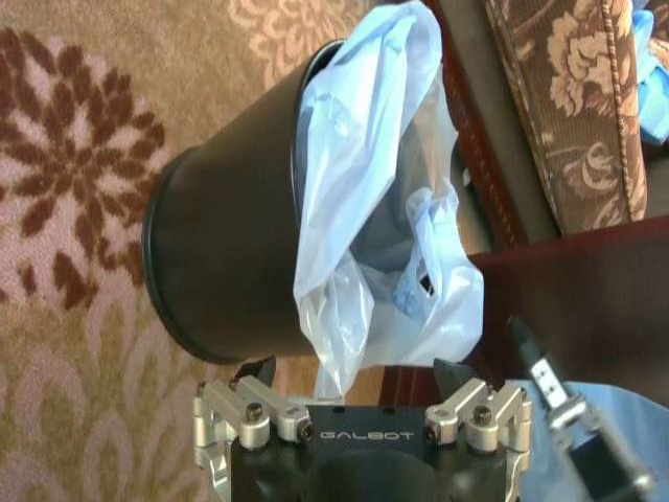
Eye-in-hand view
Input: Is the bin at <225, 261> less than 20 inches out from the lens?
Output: yes
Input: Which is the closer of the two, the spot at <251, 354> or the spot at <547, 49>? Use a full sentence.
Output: The nearer to the camera, of the spot at <251, 354> and the spot at <547, 49>, is the spot at <251, 354>.
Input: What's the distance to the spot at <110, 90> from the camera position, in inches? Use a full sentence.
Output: In this image, the depth of the spot at <110, 90> is roughly 15.3 inches.
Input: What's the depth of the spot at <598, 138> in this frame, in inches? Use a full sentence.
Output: The depth at the spot at <598, 138> is 30.7 inches.
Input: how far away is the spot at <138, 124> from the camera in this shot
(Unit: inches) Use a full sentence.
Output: The spot at <138, 124> has a depth from the camera of 16.0 inches.
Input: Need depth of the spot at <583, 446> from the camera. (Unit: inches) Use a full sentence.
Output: The distance from the camera to the spot at <583, 446> comes out to 9.4 inches.
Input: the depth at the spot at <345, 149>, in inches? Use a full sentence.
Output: The spot at <345, 149> sits 9.0 inches from the camera.
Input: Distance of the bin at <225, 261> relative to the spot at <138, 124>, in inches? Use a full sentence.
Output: The direct distance between the spot at <138, 124> and the bin at <225, 261> works out to 8.2 inches.
